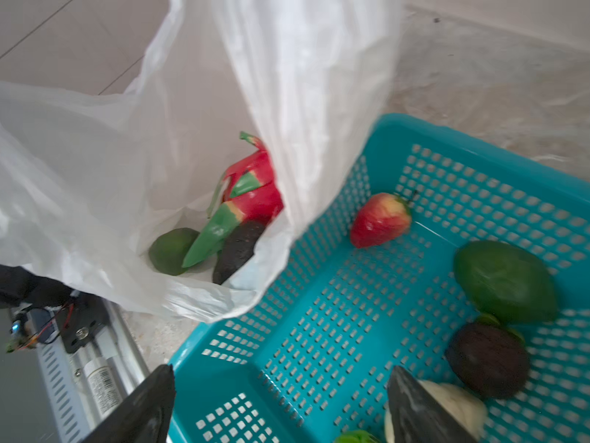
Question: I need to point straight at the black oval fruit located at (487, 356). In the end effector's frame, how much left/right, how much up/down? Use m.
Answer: right by 0.174 meters, down by 0.091 meters

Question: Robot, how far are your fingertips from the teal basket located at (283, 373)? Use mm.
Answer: approximately 220 millimeters

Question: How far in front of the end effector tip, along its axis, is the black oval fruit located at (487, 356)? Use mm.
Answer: approximately 80 millimeters

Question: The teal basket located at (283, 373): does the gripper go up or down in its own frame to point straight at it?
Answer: down

